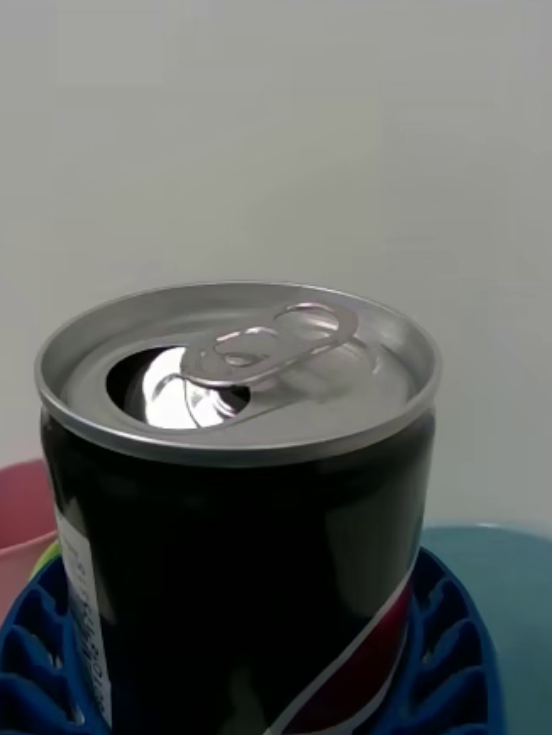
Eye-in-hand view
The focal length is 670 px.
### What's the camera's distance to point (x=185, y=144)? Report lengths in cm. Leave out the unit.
41.0

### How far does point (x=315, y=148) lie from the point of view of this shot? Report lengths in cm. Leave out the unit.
36.3

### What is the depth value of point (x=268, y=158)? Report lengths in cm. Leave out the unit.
38.1

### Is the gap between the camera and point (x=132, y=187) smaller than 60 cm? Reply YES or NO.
YES

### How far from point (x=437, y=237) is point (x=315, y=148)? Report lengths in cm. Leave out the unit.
8.4

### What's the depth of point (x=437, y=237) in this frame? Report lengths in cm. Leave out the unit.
34.1

